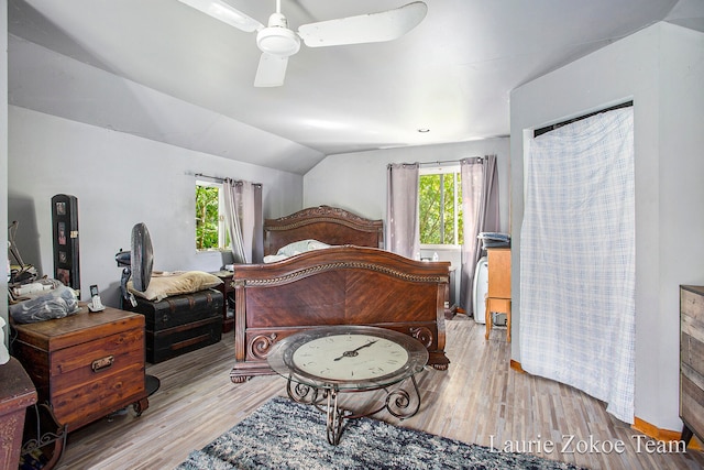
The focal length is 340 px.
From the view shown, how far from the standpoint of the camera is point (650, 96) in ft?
6.47

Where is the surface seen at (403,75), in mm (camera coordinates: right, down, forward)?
(406, -1265, 2709)

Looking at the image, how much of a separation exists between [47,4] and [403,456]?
9.99ft

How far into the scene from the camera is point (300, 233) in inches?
207

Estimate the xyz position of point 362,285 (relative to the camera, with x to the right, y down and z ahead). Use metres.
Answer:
(0.08, 0.41, 2.74)

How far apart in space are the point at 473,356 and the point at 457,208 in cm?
245

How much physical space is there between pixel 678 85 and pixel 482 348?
256cm

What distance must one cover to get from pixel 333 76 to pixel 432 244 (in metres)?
3.17

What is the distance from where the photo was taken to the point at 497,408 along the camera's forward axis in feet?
7.44

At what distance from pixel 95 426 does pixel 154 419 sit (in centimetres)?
32

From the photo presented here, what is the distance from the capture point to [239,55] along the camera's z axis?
7.82 ft

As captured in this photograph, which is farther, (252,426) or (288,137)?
(288,137)

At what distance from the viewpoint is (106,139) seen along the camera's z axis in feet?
10.7

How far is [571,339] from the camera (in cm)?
251

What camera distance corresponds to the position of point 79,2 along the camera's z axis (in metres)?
1.81

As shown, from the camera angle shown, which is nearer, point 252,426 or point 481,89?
point 252,426

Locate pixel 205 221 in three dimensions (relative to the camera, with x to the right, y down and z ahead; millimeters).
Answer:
(-1938, -174, 4508)

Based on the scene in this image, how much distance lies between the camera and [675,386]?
1925 mm

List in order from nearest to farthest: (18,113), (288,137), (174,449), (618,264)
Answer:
(174,449) → (618,264) → (18,113) → (288,137)

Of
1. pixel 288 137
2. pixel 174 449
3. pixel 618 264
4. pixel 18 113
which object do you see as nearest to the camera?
pixel 174 449

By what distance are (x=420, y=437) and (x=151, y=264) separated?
2047 mm

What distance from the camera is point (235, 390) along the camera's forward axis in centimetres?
254
